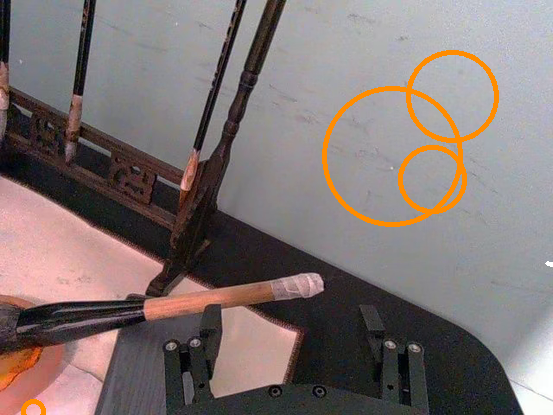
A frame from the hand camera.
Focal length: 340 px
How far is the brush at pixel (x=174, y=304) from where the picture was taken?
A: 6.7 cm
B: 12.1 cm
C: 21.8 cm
C

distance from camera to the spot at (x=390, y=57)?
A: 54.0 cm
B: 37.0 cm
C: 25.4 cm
B

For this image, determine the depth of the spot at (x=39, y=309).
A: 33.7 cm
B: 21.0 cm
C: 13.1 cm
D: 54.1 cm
B

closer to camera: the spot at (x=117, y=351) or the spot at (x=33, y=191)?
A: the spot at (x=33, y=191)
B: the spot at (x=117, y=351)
B

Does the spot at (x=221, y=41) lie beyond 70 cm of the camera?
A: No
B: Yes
A

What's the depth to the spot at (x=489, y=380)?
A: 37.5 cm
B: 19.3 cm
A

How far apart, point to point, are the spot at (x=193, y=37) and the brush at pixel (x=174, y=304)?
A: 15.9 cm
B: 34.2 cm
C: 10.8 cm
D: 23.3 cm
B

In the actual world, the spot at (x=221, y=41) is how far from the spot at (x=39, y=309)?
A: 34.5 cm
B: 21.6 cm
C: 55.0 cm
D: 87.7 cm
A

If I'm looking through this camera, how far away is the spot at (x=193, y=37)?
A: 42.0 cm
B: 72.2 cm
A

